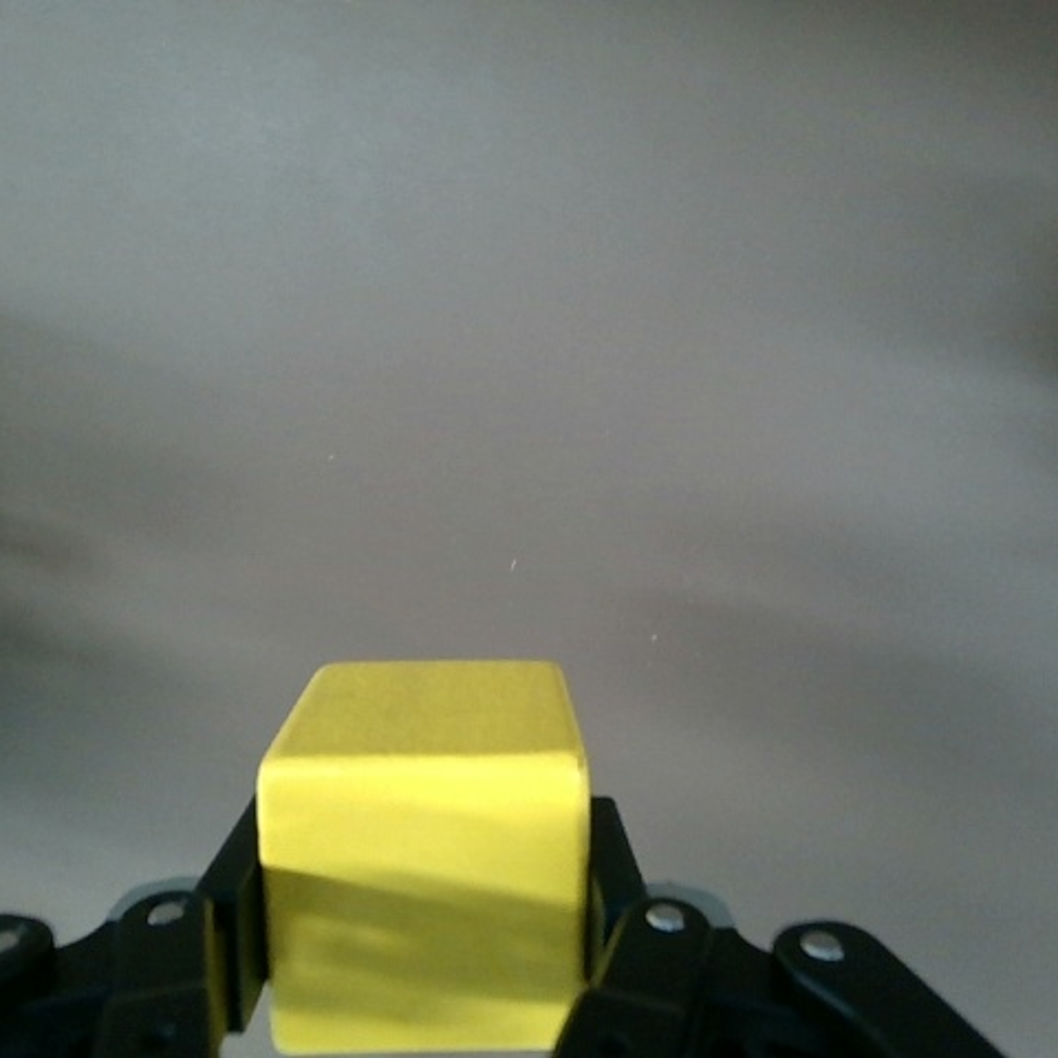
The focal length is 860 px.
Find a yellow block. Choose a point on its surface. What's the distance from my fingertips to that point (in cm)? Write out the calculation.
Where the fingertips would meet: pixel (441, 843), depth ≈ 16.4 cm
Yellow block: pixel (426, 847), depth ≈ 12.5 cm
Ahead = object depth - fingertip depth = 12.5 - 16.4 = -3.9 cm
Right of the fingertips ≈ 0.0 cm
Down from the fingertips ≈ -1.4 cm
Distance = √(ahead² + right² + down²) = √((-3.9)² + 0.0² + (-1.4)²) = 4.1 cm
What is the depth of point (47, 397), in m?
0.544
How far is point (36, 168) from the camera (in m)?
0.508
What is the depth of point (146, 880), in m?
0.629
